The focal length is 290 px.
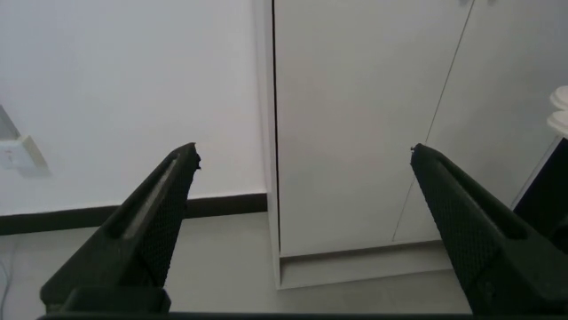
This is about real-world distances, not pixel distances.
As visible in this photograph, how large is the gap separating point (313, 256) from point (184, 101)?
44.9 centimetres

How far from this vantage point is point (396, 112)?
15.57 inches

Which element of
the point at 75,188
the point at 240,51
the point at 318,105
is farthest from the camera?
the point at 75,188

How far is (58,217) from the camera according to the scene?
71.7cm

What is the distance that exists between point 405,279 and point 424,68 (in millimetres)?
496

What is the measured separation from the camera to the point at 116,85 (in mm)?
572

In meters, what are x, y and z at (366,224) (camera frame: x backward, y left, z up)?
(-0.526, -0.154, -0.112)

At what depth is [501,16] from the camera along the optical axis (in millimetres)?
338

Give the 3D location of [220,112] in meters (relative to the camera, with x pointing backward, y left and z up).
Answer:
(-0.629, 0.133, 0.110)

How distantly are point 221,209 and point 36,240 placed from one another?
47.0 cm

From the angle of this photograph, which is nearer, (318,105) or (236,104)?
(318,105)

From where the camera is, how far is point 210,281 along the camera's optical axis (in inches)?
25.54

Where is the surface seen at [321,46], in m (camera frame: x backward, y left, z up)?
(-0.327, -0.046, 0.132)

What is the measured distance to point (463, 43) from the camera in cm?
35.1

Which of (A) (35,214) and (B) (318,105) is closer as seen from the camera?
(B) (318,105)

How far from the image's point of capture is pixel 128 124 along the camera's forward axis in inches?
24.37

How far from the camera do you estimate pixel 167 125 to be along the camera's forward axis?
63.1cm

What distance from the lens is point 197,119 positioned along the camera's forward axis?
63.1 centimetres

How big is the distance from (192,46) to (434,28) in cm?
41.7

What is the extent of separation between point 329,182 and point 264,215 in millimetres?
365

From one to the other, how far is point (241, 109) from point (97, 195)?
0.421 meters

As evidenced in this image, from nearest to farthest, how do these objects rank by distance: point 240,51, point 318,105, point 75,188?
point 318,105, point 240,51, point 75,188
